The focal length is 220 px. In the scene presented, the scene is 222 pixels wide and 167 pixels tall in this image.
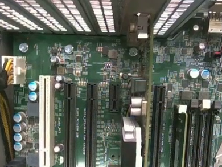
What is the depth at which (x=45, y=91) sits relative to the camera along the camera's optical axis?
201 millimetres

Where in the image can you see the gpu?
[131,155]

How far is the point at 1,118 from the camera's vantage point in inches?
7.85

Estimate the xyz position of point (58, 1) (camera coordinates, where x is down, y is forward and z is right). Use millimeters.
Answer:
(-43, 126, -28)

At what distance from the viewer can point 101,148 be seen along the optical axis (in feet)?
0.687

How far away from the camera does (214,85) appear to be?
204 millimetres

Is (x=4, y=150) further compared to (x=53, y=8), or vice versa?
(x=4, y=150)

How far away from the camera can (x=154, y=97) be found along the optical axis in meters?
0.204

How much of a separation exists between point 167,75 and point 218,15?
0.210 ft

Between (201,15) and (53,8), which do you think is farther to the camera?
(201,15)

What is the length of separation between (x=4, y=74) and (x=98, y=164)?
0.115m

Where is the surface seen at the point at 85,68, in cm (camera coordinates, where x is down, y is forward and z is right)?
(-1.4, 21.0, -2.4)

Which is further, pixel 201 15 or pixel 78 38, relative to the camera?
pixel 78 38

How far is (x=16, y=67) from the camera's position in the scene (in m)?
0.191

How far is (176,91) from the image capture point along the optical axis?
8.11 inches

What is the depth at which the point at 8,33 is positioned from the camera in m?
0.210

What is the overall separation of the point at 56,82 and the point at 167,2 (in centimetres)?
12.4

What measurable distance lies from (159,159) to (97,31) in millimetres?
128
